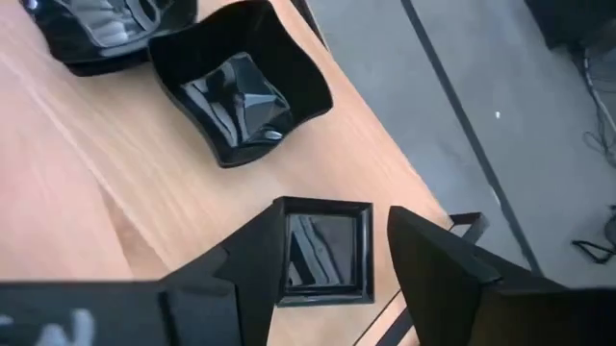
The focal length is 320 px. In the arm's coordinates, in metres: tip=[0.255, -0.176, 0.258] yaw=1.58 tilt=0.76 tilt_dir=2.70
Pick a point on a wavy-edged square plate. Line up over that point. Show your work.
Wavy-edged square plate: pixel (241, 91)
Going straight down, the gripper lands at: (259, 246)
Offset right in the image ≈ -0.024 m
Offset up in the image ≈ 0.096 m
Image right, in the arm's axes = (cos(yaw), sin(yaw)) = (cos(1.58), sin(1.58)) = (-0.009, 1.000)
Image up, in the arm's axes = (-sin(yaw), cos(yaw)) = (-1.000, -0.009)
Move = offset right * image right + offset up * image up = -0.024 * (-0.009, 1.000) + 0.096 * (-1.000, -0.009) = (-0.096, -0.025) m
Goal = tip + move = (0.255, -0.176) + (-0.096, -0.025) = (0.159, -0.201) m
Length of the move = sqrt((-0.096)^2 + (-0.025)^2) = 0.099 m
Lined up to begin with (within 0.02 m)? 0.099 >= 0.02, so no
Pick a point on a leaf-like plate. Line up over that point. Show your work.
Leaf-like plate: pixel (91, 23)
Going straight down, the gripper lands at: (259, 246)
Offset right in the image ≈ -0.109 m
Offset up in the image ≈ 0.113 m
Image right, in the arm's axes = (cos(yaw), sin(yaw)) = (cos(1.58), sin(1.58)) = (-0.009, 1.000)
Image up, in the arm's axes = (-sin(yaw), cos(yaw)) = (-1.000, -0.009)
Move = offset right * image right + offset up * image up = -0.109 * (-0.009, 1.000) + 0.113 * (-1.000, -0.009) = (-0.112, -0.110) m
Goal = tip + move = (0.255, -0.176) + (-0.112, -0.110) = (0.143, -0.286) m
Length of the move = sqrt((-0.112)^2 + (-0.110)^2) = 0.157 m
Lined up to begin with (within 0.02 m)? 0.157 >= 0.02, so no
